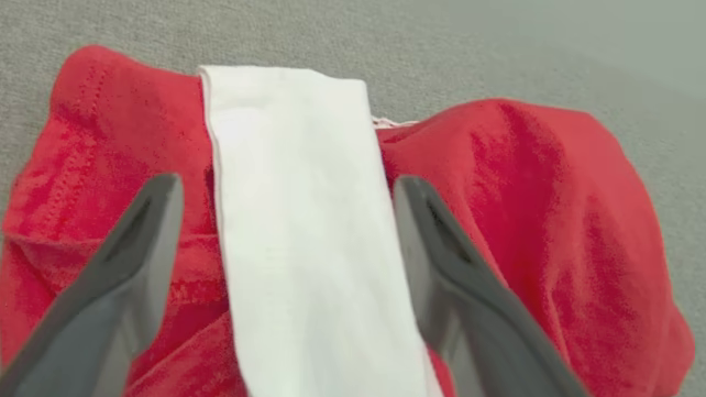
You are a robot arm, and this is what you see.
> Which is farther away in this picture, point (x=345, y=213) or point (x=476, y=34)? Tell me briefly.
Ranking point (x=345, y=213) and point (x=476, y=34) by depth, the farther comes out as point (x=476, y=34).
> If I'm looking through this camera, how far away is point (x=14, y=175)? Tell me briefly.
The distance from the camera to point (x=14, y=175) is 6.5 inches.
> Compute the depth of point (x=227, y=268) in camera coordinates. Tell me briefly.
The range from the camera to point (x=227, y=268) is 5.5 inches.
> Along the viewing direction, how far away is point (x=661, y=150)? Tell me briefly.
Point (x=661, y=150) has a depth from the camera of 17.5 inches.
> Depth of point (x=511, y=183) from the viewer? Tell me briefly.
The z-distance from the camera to point (x=511, y=183) is 7.2 inches.
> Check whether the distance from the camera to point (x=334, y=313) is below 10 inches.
Yes
